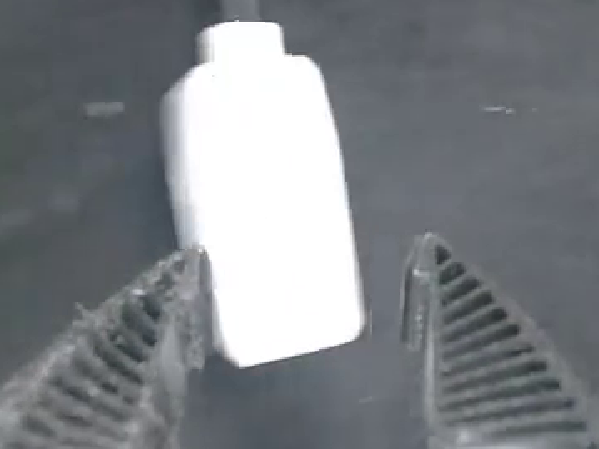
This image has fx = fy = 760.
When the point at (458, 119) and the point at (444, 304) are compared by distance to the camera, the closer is the point at (444, 304).
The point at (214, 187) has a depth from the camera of 12.6 centimetres.
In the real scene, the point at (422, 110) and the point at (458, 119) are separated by 0.8 centimetres, point to point.
